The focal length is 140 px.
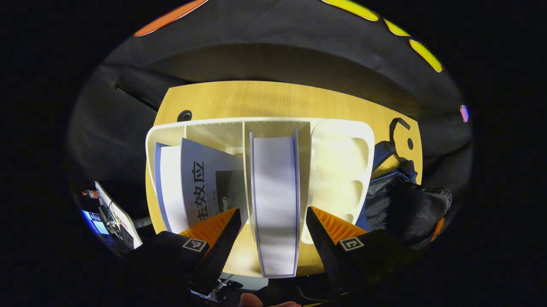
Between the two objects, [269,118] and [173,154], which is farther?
[269,118]

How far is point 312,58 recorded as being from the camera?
211mm

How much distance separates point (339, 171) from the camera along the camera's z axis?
156mm

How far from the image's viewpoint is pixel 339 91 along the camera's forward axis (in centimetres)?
33.2

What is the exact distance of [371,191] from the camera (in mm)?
259

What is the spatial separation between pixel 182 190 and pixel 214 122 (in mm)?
91

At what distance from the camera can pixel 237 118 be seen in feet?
0.449

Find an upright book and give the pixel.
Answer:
(274, 200)

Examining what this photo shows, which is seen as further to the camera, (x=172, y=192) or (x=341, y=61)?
(x=341, y=61)

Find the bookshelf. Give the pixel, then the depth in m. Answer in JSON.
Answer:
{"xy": [342, 153], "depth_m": 0.156}

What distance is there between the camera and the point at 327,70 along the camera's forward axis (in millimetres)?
247

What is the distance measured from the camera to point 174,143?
0.195 m

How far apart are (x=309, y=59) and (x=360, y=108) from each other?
0.241 metres

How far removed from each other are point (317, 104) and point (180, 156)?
0.348 meters

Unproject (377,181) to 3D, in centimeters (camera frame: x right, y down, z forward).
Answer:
(26.1, 7.4, 25.9)

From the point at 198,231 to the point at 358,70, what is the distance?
419mm

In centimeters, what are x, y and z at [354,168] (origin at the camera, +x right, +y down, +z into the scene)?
(10.7, 1.9, 15.6)

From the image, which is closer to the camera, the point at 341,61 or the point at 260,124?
the point at 260,124

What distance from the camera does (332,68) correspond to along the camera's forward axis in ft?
0.756
